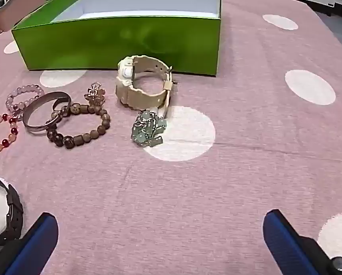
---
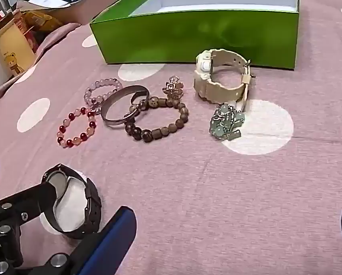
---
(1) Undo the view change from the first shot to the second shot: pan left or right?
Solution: right
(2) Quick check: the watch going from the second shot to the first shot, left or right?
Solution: left
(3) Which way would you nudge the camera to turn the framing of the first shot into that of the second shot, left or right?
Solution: left
